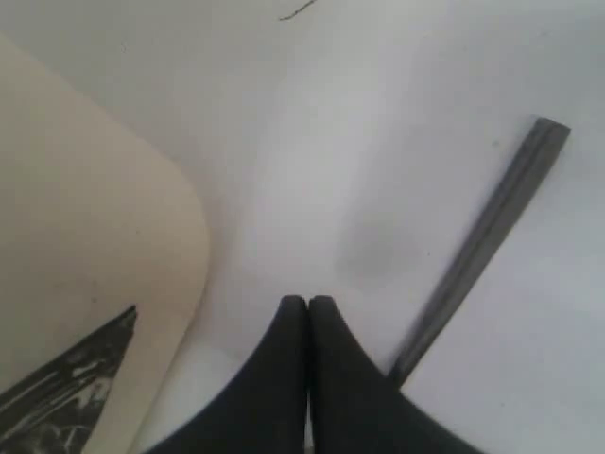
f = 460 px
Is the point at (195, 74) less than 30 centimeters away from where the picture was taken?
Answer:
Yes.
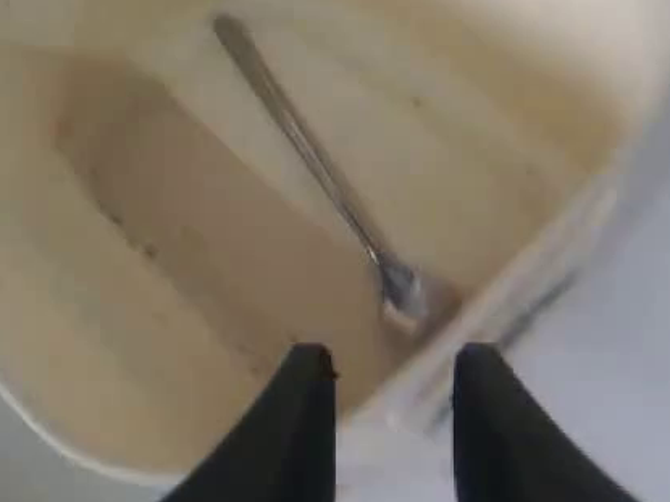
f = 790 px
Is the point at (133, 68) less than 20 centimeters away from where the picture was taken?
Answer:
No.
